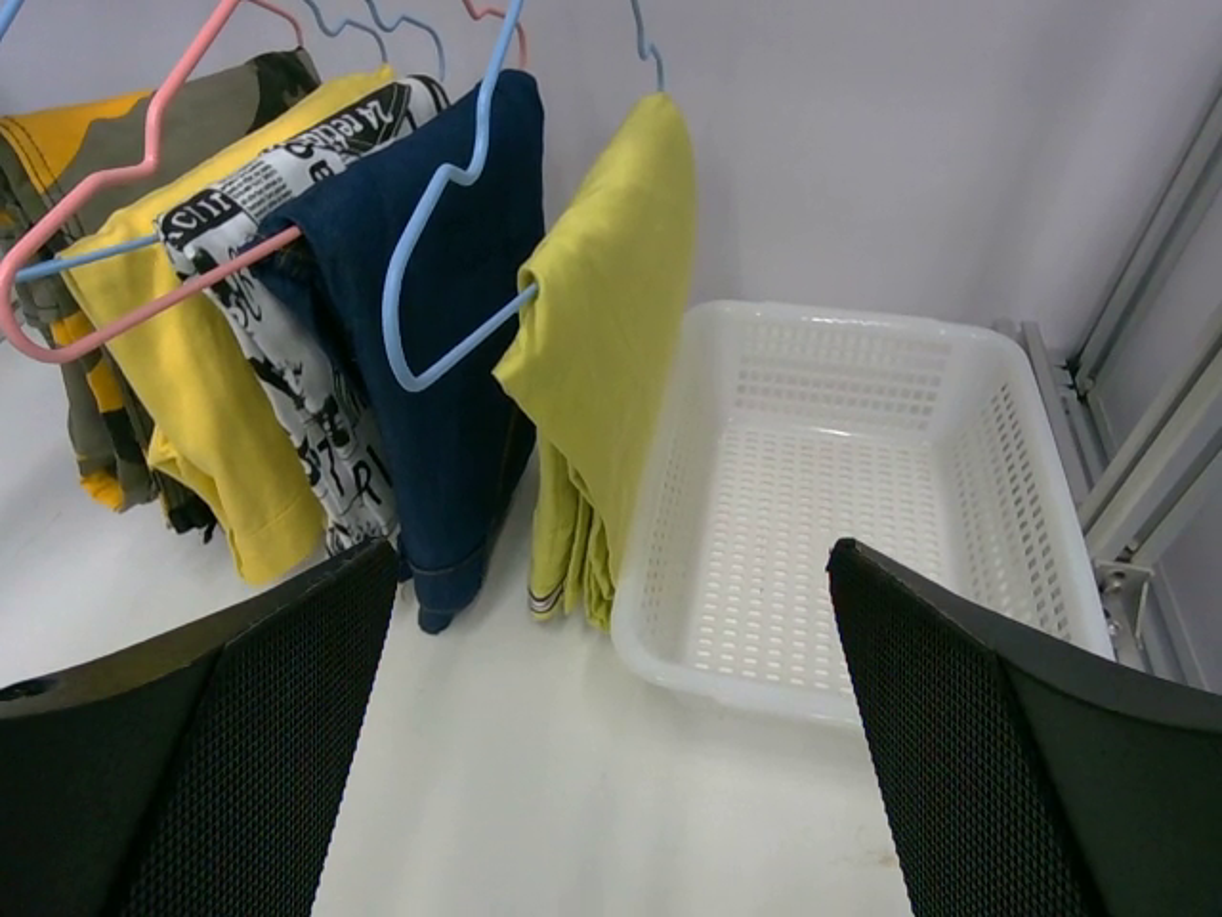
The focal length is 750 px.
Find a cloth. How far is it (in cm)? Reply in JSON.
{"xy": [583, 367], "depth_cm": 30.3}
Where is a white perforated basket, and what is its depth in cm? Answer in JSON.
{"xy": [816, 428], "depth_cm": 65.5}
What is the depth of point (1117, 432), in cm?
68.3
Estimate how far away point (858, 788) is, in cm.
44.7
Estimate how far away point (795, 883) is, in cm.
41.1
